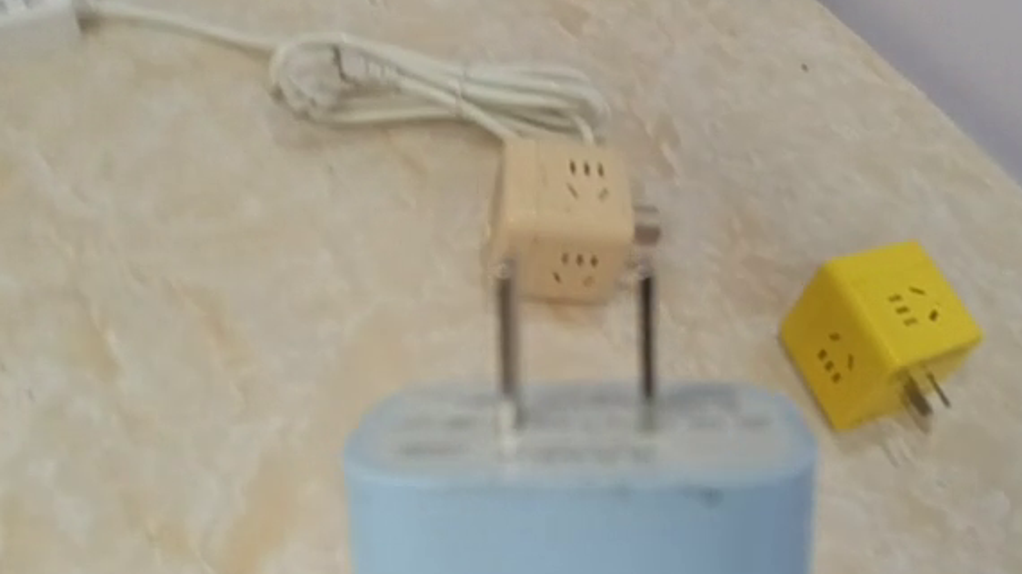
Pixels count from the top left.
To pick up the yellow cube adapter seen at (x=879, y=327), how wide is it across? (Unit: m) Tell me briefly.
0.080 m or so.
Between the yellow cube adapter seen at (x=879, y=327) and the beige cube socket seen at (x=563, y=201), what's the distance? (Unit: m) Tell me briefly.
roughly 0.144 m
How far off is the yellow cube adapter seen at (x=879, y=327) from whoever took this picture? (Unit: m) Tell me briefly.
0.374 m or so.
